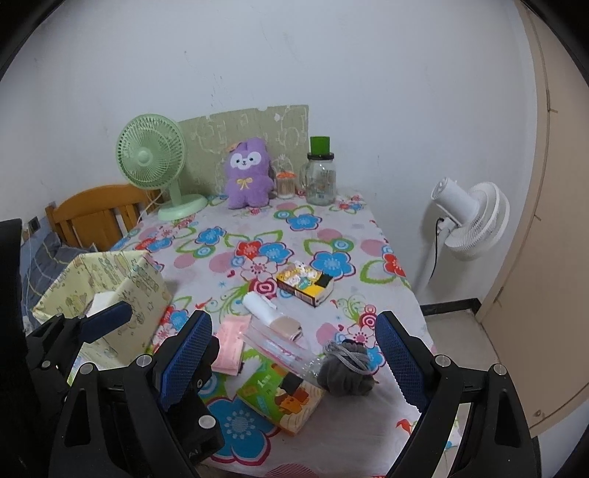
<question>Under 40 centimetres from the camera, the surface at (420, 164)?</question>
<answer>No</answer>
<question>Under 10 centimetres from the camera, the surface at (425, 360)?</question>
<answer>Yes</answer>
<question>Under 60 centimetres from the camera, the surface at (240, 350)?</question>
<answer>Yes</answer>
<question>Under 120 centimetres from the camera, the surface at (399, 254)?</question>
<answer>Yes</answer>
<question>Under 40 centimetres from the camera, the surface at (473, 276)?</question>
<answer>No</answer>
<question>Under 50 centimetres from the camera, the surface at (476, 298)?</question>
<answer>No</answer>
